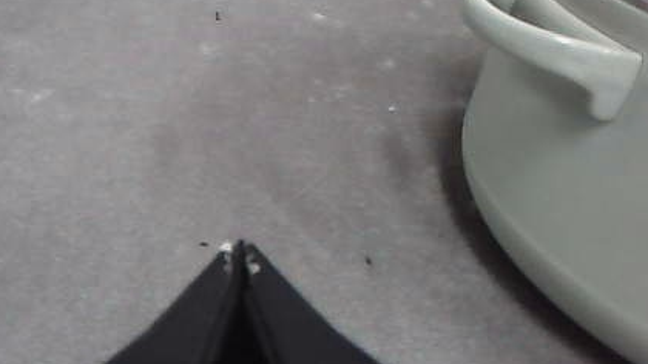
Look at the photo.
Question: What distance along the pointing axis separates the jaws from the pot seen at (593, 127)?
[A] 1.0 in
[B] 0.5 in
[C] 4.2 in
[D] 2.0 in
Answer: [C]

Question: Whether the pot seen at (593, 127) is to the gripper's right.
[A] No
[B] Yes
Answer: [B]

